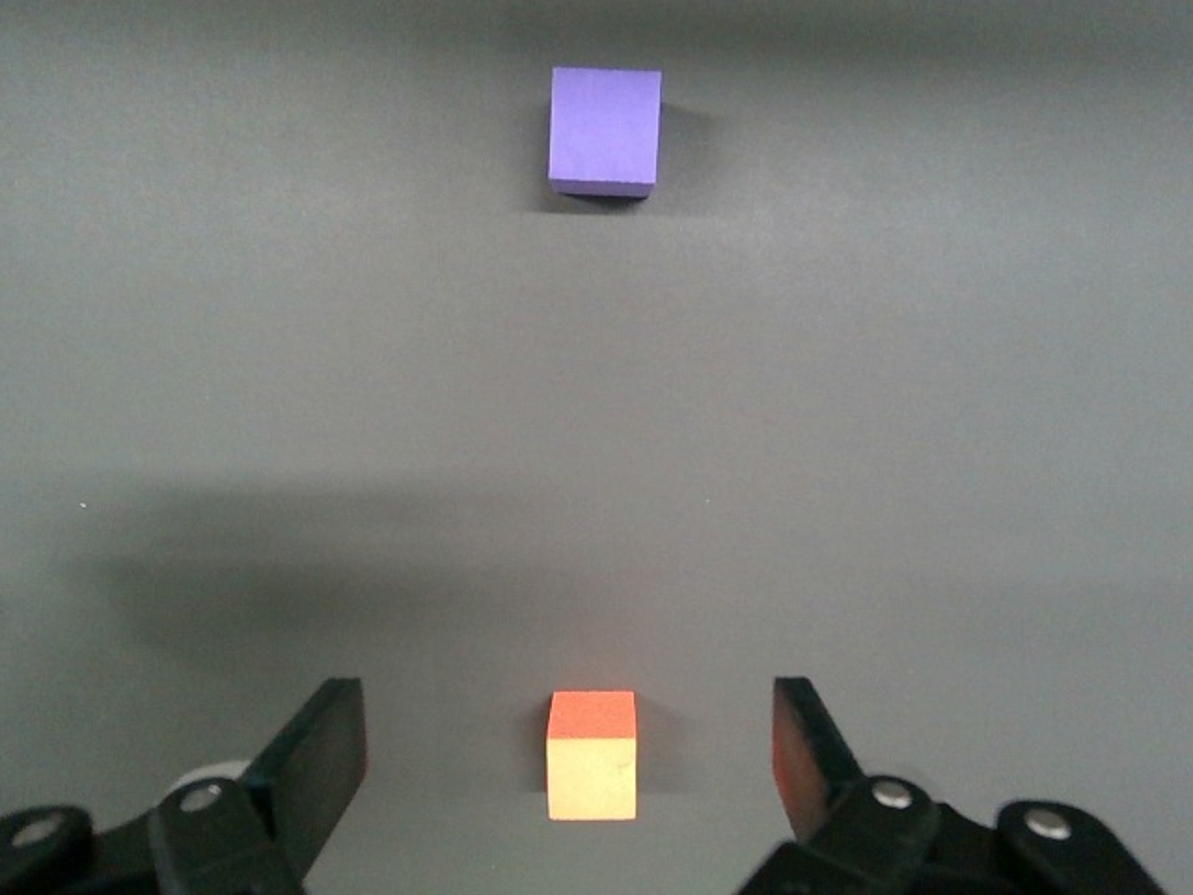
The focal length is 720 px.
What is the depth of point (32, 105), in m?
0.459
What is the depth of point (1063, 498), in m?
0.506
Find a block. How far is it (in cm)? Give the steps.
Position in the image: (603, 107)
Opposite edges: (551, 129), (659, 135)
Span in the image = sqrt((659 - 551)^2 + (135 - 129)^2) = 108 px
True span: about 6.1 cm
Depth = focal length * true span / span in the image = 720 * 6.1 / 108 = 40.7 cm
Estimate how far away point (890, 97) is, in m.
0.454
